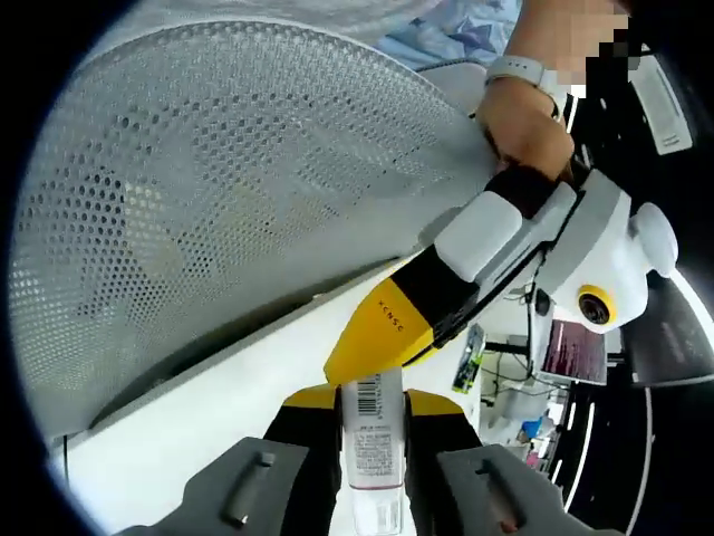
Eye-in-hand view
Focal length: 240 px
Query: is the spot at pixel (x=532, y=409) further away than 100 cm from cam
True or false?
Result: true
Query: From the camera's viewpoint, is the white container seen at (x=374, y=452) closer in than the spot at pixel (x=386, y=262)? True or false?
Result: true
